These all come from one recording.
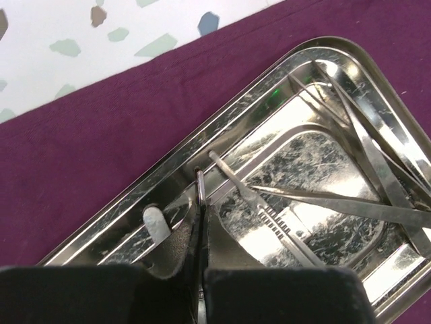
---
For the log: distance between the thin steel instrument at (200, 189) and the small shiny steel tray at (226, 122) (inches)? 1.6 inches
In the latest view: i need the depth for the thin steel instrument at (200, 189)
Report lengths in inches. 5.9 inches
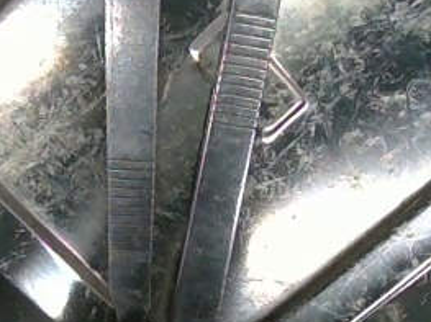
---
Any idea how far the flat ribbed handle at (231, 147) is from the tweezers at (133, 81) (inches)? 1.0 inches
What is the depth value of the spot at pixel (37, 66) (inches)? 5.2 inches
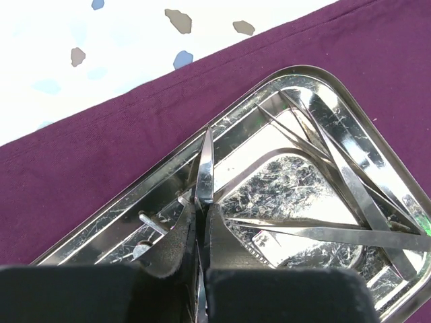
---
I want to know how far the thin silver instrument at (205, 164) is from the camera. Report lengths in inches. 5.6 inches
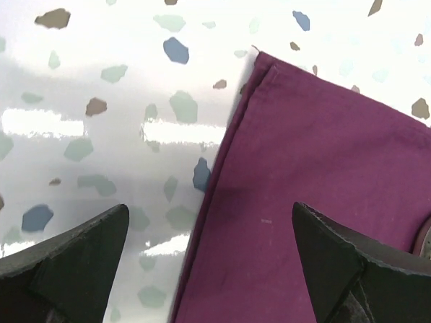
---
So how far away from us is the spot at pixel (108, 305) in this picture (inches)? 6.3 inches
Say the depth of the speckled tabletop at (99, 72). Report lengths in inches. 5.7 inches
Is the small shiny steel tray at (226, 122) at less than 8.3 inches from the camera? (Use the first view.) Yes
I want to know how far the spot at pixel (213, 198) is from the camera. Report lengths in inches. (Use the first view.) 6.0 inches
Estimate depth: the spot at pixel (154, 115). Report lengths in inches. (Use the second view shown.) 5.2 inches
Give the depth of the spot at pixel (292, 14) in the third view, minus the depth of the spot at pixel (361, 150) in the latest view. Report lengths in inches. -1.6 inches
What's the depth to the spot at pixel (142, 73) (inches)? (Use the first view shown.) 5.7 inches
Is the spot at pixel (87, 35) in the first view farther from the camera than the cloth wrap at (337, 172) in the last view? No
